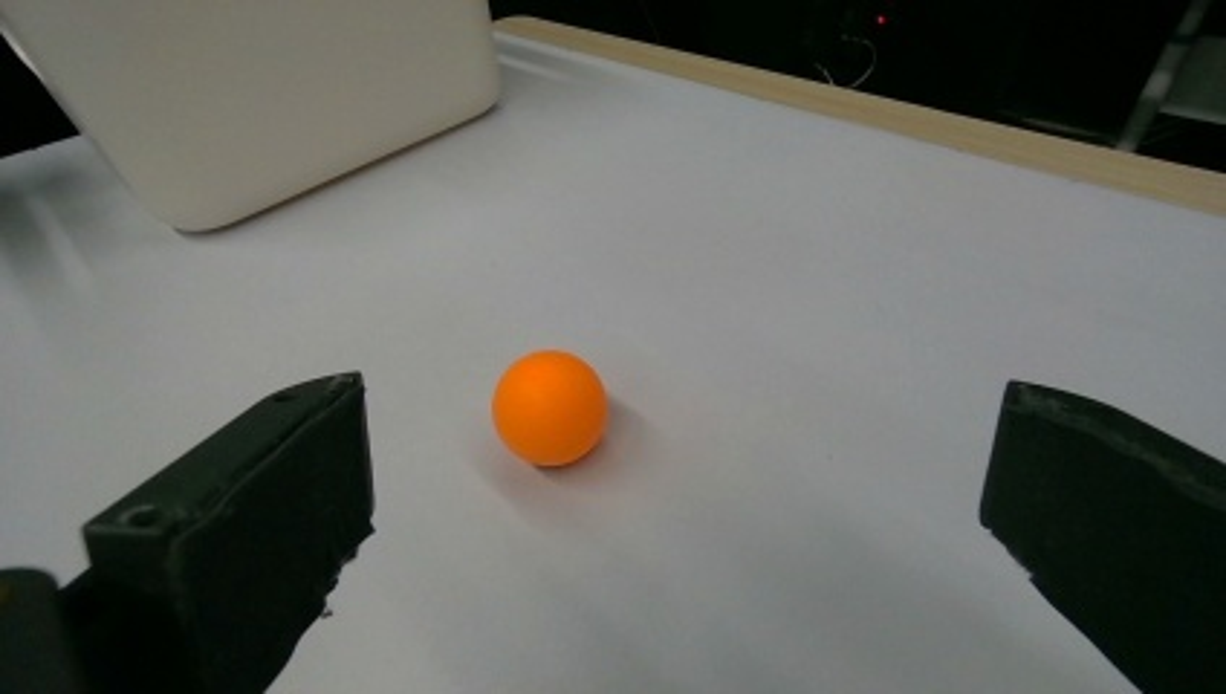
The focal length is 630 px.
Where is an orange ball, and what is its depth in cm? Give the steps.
Pixel: (550, 403)
Endpoints: (549, 351), (549, 464)
Span in pixels = 464 - 351 = 113 px
True span ≈ 3.9 cm
Distance = focal length * true span / span in pixels = 630 * 3.9 / 113 = 21.7 cm
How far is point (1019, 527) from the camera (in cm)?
8.2
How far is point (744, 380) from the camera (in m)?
0.25
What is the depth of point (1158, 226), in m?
0.30
